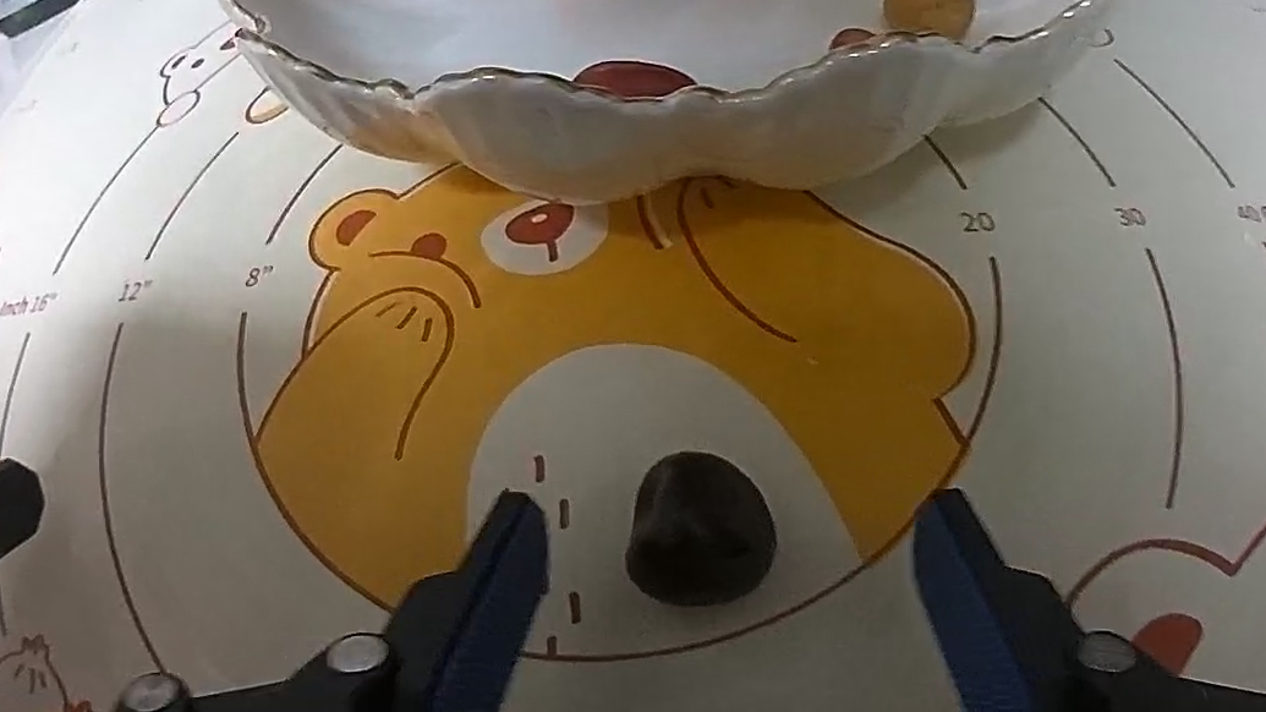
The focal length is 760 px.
> With fingers that open to 1.6 inches, is the dark wrinkled fruit at (701, 532) too wide for the gripper to close around it? Return JSON.
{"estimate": false}
> Using the wrist camera's axes, express the position of the dark wrinkled fruit at (701, 532) relative to the red fruit at (639, 75) as left/right, up/down and forward/back distances. I need it in inches. Positive means right and down and forward. Return JSON.
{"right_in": 0.7, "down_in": 3.7, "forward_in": -2.5}
